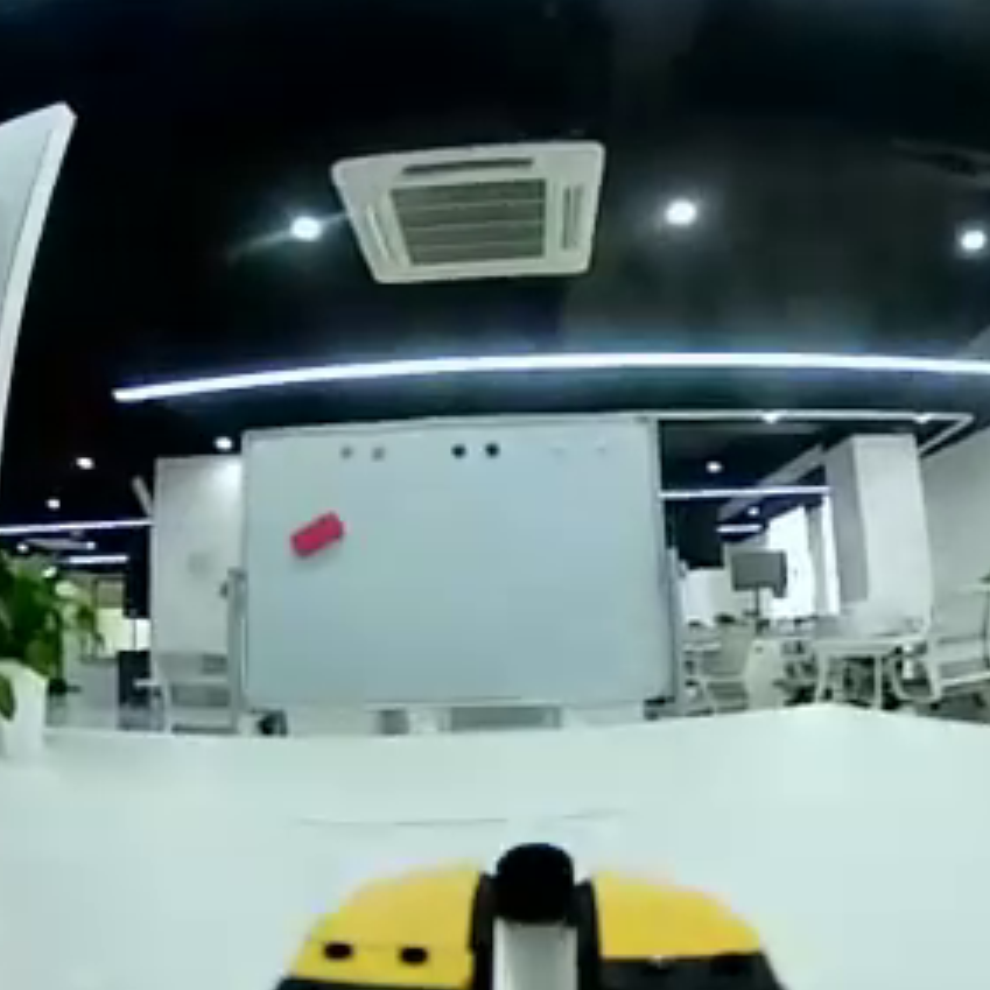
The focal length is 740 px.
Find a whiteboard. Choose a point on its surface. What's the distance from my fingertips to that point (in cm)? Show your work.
Where the fingertips would meet: pixel (608, 820), depth ≈ 12.8 cm
Whiteboard: pixel (495, 571), depth ≈ 148.2 cm
Ahead = object depth - fingertip depth = 148.2 - 12.8 = 135.4 cm
Right of the fingertips ≈ -11.7 cm
Down from the fingertips ≈ 4.9 cm
Distance = √(ahead² + right² + down²) = √(135.4² + (-11.7)² + 4.9²) = 136.0 cm
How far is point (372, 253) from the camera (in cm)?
276.8
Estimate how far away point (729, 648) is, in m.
5.12
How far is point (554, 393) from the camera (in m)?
5.33
